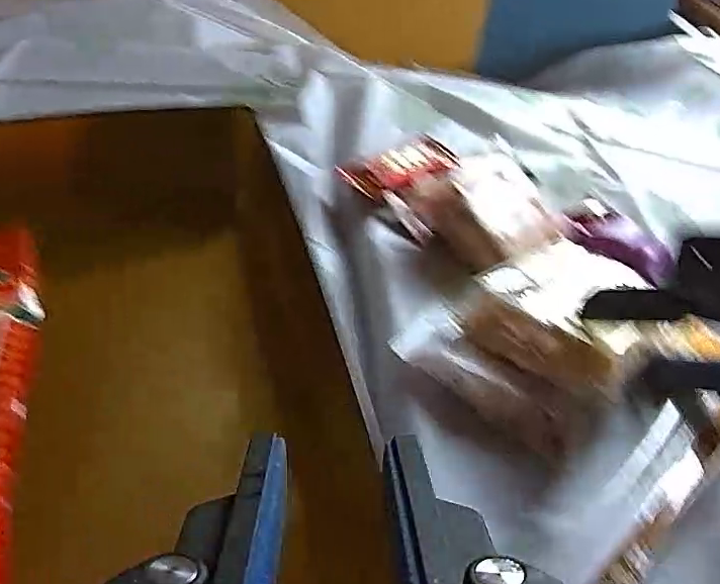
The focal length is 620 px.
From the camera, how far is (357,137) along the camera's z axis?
0.386 meters

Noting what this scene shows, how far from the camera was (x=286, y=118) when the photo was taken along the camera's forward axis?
1.261 feet

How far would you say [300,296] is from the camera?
239 millimetres

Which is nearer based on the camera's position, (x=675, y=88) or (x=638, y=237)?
(x=638, y=237)

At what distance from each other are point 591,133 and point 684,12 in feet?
3.289

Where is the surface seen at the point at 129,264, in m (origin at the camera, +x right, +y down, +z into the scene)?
(-0.109, -0.013, 0.282)

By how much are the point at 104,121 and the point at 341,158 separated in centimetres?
14.5

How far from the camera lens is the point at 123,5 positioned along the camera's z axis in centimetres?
49.5

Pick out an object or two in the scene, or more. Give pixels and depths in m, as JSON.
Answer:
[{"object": "gold box", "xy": [154, 352], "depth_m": 0.250}]

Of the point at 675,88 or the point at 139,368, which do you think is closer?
the point at 139,368

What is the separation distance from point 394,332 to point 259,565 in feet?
0.662

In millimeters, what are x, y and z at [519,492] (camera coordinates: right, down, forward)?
(63, 79, 231)

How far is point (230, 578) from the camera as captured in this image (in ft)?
0.244

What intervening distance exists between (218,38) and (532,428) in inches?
17.50

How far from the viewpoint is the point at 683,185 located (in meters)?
0.469

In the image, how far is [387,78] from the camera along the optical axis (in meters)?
0.462

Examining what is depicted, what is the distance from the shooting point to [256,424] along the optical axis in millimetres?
235
